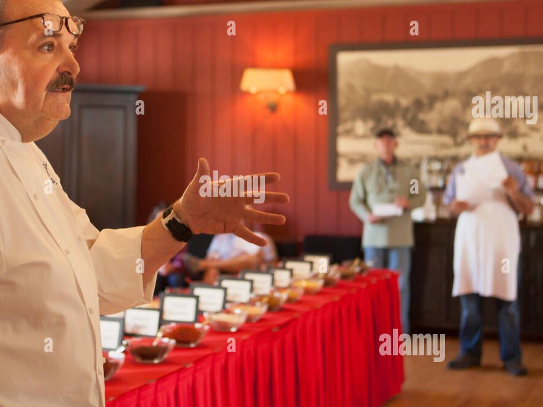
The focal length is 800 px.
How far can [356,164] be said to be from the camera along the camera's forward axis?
7578 millimetres

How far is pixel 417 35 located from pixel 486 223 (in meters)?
2.60

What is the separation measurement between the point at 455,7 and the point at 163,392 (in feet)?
18.9

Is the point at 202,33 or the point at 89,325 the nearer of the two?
the point at 89,325

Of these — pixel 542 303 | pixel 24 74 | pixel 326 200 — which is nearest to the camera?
pixel 24 74

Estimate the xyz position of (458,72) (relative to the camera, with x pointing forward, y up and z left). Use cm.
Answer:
(721, 116, -166)

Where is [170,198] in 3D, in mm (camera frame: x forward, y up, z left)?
(8304, 48, 1050)

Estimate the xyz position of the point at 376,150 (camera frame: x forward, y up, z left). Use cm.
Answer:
(740, 49, -97)

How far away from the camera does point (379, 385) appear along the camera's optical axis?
465 centimetres

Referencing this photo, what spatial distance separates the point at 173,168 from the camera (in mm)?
8224

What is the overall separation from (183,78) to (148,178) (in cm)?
110

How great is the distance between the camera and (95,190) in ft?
25.5

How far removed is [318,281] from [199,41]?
4.39 meters

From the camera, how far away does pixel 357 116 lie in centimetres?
755

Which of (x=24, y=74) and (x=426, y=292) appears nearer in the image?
(x=24, y=74)

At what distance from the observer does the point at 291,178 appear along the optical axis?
7.79 meters

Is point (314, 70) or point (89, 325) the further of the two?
point (314, 70)

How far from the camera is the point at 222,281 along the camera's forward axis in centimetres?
384

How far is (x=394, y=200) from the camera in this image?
6472 millimetres

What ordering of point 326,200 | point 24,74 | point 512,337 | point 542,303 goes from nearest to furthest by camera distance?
point 24,74 < point 512,337 < point 542,303 < point 326,200

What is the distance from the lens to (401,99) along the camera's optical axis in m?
7.38

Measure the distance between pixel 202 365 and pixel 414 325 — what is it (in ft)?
14.9

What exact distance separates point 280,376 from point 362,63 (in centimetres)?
482
